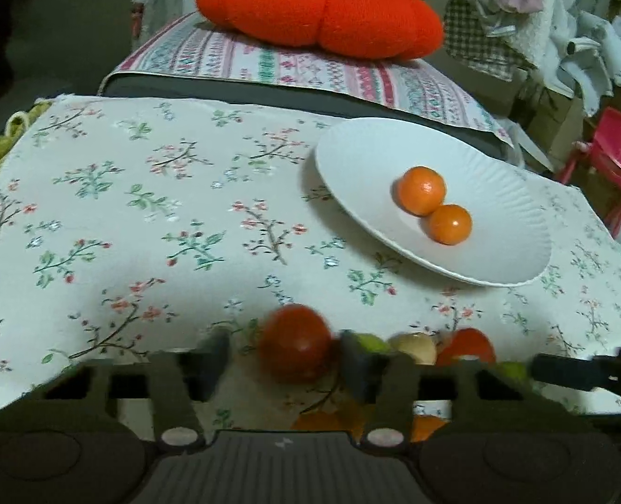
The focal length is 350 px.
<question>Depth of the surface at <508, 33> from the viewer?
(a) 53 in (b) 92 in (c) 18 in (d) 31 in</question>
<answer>(d) 31 in</answer>
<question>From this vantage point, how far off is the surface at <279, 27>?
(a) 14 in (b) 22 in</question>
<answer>(a) 14 in</answer>
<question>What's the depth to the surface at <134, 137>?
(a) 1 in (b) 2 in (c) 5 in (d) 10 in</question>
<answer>(d) 10 in</answer>
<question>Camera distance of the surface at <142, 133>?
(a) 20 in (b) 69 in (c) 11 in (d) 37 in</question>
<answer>(c) 11 in</answer>
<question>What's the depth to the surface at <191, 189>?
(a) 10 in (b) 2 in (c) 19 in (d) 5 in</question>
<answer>(a) 10 in</answer>
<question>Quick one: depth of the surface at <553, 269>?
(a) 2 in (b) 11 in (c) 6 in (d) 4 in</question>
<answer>(b) 11 in</answer>
